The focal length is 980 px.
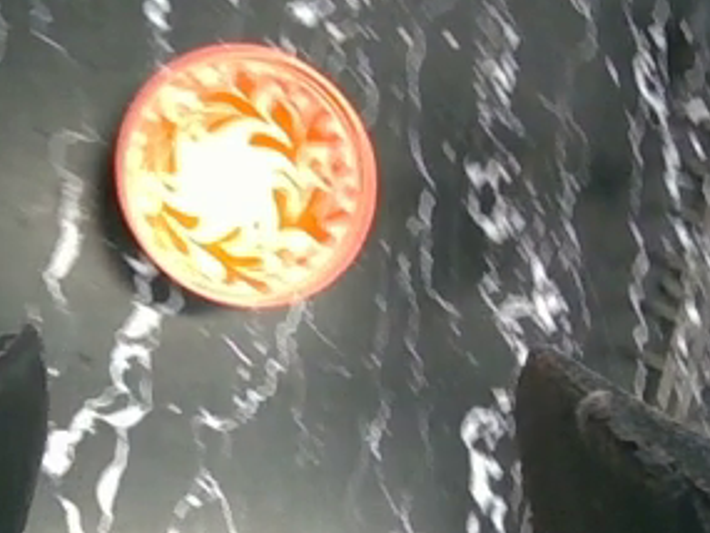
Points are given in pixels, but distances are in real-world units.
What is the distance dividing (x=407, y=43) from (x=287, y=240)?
0.13m

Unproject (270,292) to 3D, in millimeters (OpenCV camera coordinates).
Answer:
(-38, 11, 430)

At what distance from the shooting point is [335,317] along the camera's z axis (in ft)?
1.64

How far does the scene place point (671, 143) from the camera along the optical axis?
0.58 metres

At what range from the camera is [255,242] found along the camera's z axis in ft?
1.53

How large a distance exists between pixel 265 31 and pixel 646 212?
24.2cm

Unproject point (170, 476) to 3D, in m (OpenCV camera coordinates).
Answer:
(-0.089, 0.101, 0.466)

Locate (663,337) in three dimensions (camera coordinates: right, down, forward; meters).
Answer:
(0.175, 0.040, 0.569)

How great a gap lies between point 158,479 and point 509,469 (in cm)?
18.8

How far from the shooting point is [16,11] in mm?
448

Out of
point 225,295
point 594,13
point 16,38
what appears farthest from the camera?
point 594,13

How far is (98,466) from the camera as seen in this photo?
454mm

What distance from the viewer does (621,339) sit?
1.835 feet

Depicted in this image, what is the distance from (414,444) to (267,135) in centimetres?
17.6

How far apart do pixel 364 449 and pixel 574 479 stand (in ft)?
1.27

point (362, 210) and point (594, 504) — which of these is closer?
point (594, 504)

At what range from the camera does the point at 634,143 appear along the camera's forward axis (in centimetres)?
56.8

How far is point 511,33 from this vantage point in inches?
21.36

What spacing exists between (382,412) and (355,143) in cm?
14.4

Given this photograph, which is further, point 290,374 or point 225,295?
point 290,374

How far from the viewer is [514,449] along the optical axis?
20.95 inches

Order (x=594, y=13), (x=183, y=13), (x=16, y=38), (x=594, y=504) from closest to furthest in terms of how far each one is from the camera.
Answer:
(x=594, y=504) → (x=16, y=38) → (x=183, y=13) → (x=594, y=13)

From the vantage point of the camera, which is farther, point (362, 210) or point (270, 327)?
point (270, 327)
